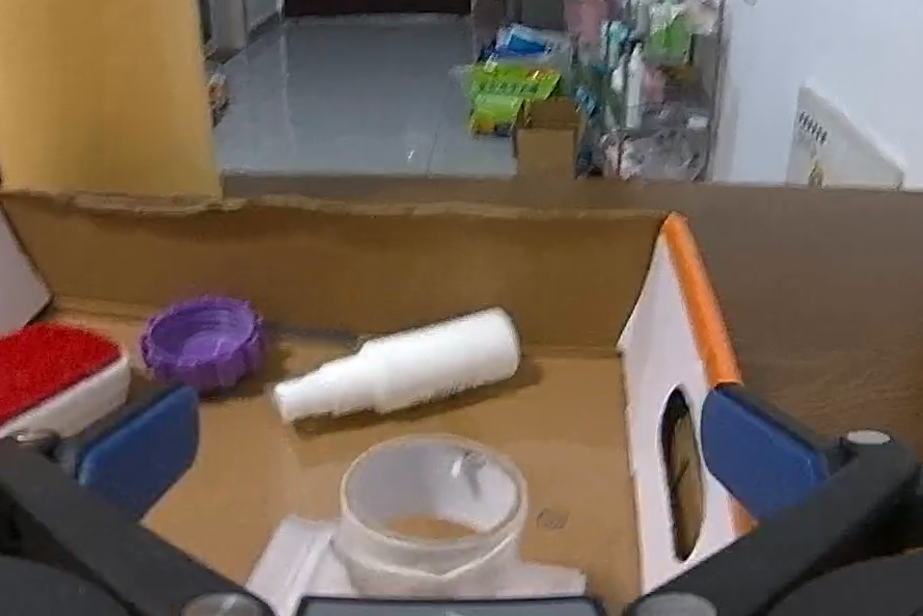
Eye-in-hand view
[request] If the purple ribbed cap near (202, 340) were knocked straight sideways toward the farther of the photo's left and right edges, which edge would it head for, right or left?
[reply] right
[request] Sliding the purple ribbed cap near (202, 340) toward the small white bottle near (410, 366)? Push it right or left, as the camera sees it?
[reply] right
